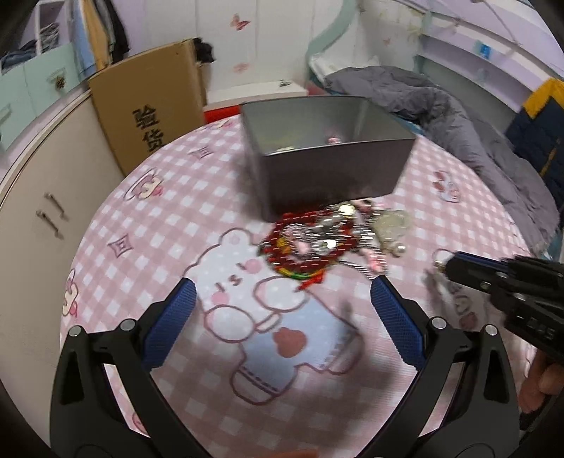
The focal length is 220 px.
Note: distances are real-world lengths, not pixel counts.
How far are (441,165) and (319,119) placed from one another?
19.5 centimetres

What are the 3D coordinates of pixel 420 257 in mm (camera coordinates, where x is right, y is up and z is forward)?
(118, -34, 159)

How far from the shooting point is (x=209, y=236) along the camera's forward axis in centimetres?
17.0

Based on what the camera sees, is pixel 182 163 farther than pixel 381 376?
Yes

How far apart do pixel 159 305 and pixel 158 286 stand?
7.0 centimetres

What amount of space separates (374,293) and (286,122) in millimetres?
181

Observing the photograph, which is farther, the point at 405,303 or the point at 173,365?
the point at 173,365

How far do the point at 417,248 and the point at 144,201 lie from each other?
0.268m

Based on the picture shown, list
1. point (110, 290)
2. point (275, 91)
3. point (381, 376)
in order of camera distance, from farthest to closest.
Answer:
point (275, 91), point (110, 290), point (381, 376)

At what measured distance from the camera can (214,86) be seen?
126.7 centimetres

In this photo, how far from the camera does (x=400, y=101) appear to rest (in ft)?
3.033

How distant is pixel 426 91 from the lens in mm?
787

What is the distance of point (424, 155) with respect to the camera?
0.259 metres

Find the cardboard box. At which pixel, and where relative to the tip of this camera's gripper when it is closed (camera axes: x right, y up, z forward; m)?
(148,116), offset (-0.550, 0.447, 0.562)

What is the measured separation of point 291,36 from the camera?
112.0 cm

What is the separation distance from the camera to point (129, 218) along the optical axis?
7.00 inches

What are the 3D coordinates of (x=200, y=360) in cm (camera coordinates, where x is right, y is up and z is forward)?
(-5.3, -9.1, 10.9)

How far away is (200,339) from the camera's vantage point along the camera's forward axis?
0.119 metres
